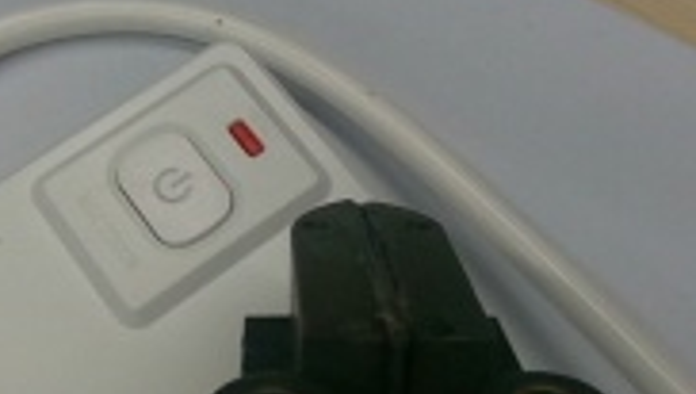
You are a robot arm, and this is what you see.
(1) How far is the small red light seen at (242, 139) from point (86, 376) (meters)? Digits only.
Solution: 0.043
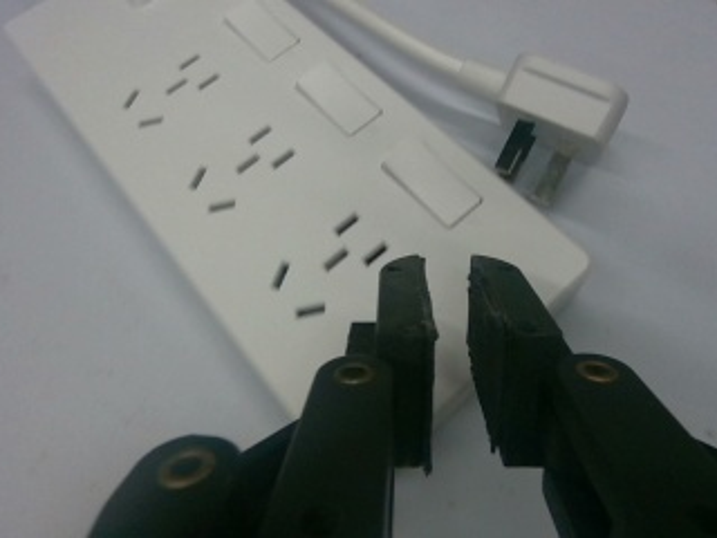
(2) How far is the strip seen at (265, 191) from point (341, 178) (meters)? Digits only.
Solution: 0.023
